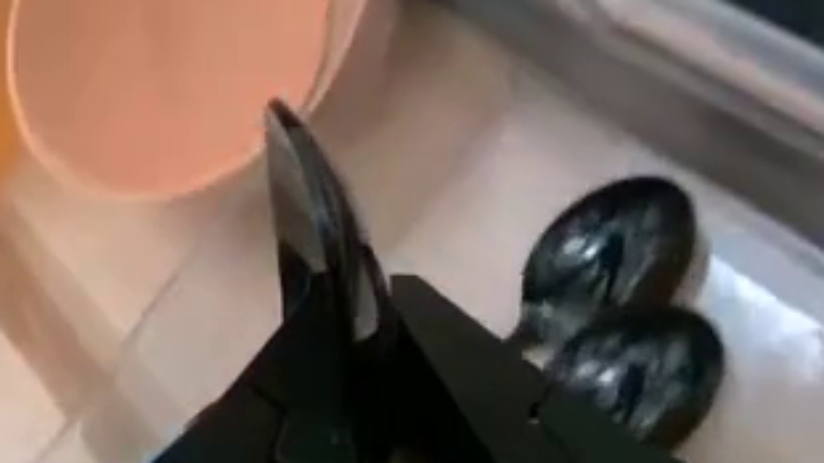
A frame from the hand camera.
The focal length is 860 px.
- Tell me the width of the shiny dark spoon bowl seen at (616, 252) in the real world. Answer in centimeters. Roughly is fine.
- 3 centimeters
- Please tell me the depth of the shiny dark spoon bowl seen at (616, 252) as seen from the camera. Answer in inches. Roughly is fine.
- 9 inches
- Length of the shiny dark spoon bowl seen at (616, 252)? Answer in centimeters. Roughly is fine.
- 5 centimeters
